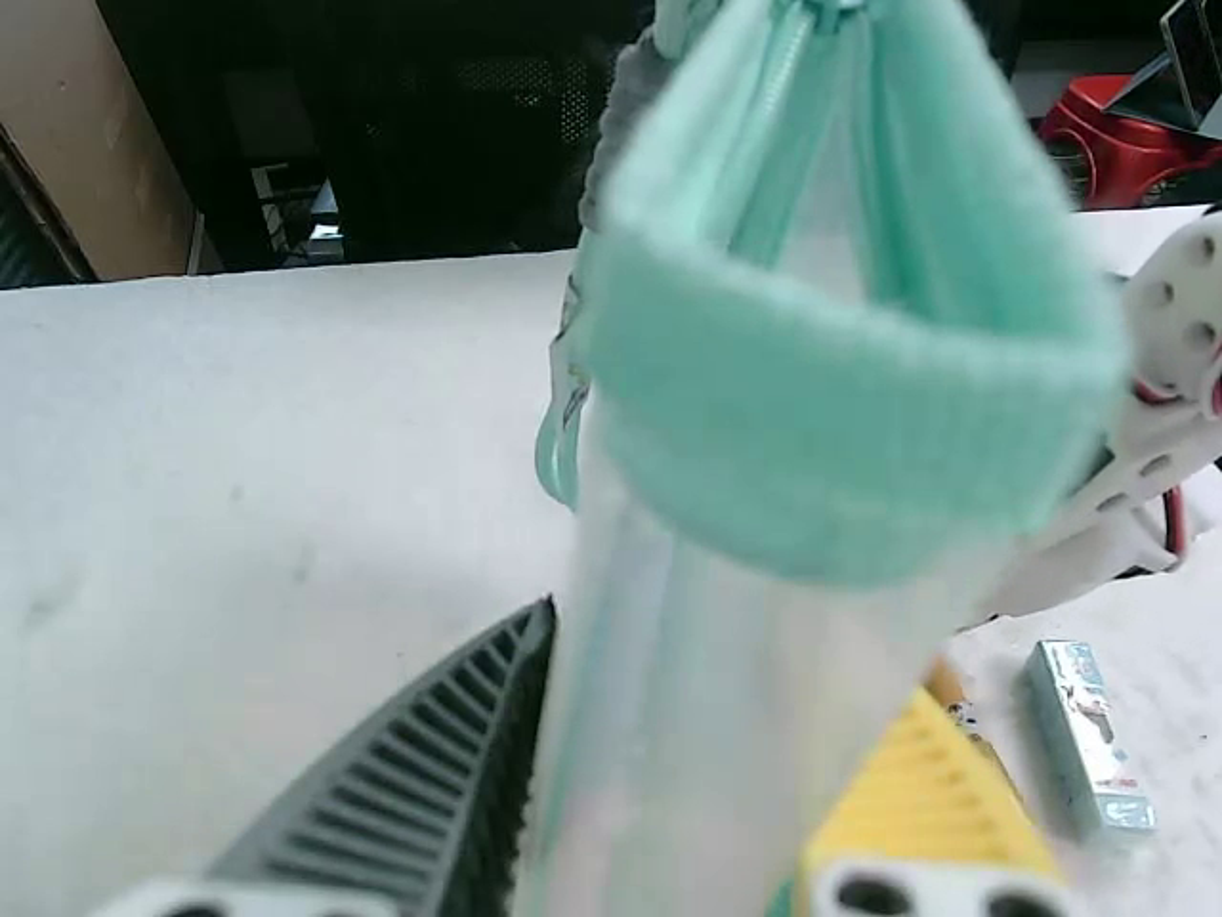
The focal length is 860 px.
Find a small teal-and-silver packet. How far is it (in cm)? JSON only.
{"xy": [1089, 738], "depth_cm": 24.3}
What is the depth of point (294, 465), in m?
0.337
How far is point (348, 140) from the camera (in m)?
0.580
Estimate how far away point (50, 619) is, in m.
0.283
